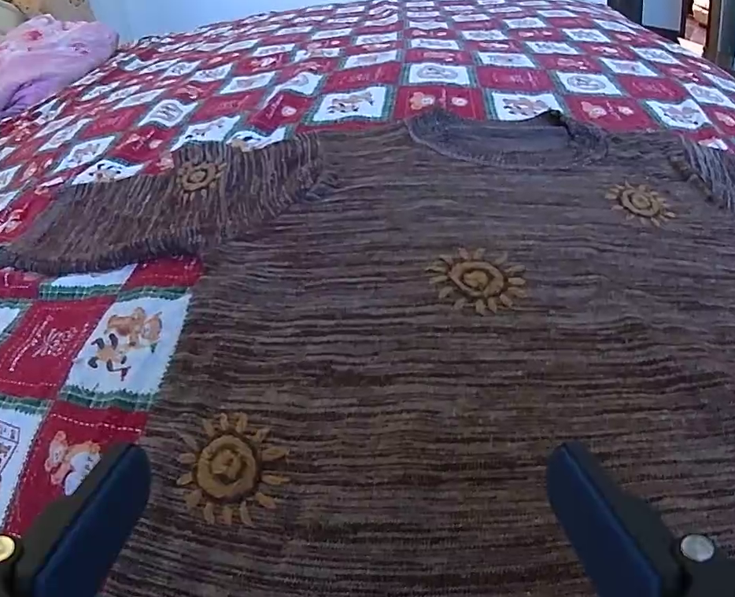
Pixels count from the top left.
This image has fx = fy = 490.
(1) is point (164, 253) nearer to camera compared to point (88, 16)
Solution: Yep
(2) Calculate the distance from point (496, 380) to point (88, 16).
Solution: Approximately 2093 millimetres
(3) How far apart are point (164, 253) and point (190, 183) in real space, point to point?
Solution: Approximately 94 millimetres
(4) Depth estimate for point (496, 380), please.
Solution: Approximately 202 millimetres
